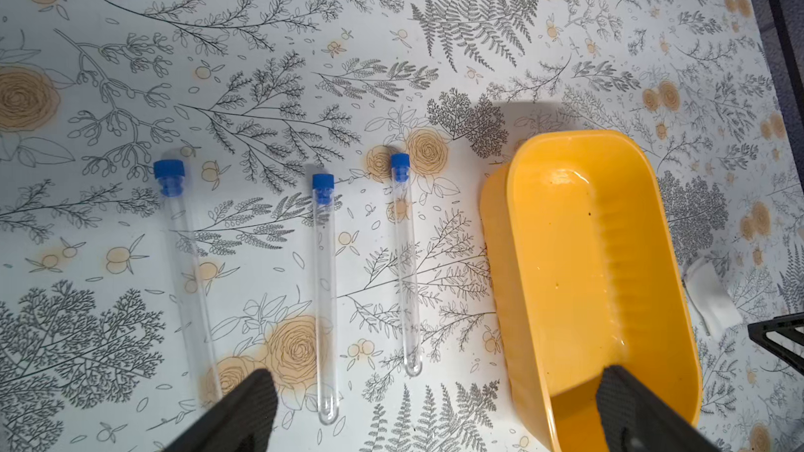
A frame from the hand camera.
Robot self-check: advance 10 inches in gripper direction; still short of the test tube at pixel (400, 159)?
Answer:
Nope
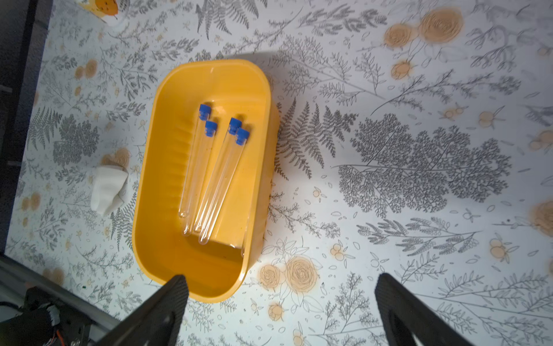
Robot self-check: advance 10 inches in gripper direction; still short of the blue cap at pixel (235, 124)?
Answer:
Nope
